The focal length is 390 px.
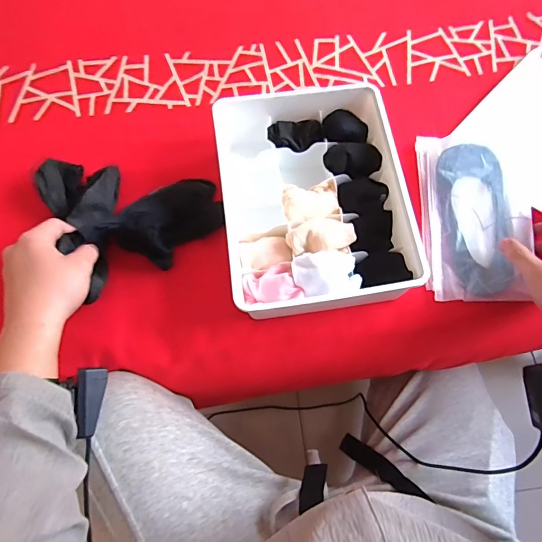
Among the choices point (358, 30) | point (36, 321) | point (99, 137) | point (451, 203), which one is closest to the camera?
point (36, 321)

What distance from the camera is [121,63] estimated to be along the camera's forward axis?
0.674 meters

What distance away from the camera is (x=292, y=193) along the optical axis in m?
0.498

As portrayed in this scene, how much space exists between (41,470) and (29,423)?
4.1cm

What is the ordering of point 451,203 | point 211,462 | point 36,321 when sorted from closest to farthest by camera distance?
point 36,321
point 211,462
point 451,203

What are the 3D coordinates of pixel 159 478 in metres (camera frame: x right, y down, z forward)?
(-0.124, 0.232, 0.419)

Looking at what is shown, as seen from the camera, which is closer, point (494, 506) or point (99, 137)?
point (494, 506)

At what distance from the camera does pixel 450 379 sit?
0.630 meters

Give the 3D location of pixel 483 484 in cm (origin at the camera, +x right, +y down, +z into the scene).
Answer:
(28.5, 28.7, 48.9)

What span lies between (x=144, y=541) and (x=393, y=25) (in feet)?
2.717

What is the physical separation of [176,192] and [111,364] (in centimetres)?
23.5

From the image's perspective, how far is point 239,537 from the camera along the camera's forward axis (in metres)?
0.433

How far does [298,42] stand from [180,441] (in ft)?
2.077

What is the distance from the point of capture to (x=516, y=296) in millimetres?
459

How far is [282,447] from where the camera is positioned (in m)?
1.177

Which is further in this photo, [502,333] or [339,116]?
[339,116]

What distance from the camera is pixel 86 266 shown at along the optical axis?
0.433 metres

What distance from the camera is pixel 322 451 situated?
1.047 meters

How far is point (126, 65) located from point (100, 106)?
8.7 cm

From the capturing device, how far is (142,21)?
0.712 metres

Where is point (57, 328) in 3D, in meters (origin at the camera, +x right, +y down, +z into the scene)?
(-0.209, 0.058, 0.390)

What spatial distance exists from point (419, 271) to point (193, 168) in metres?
0.351

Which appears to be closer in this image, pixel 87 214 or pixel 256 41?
pixel 87 214
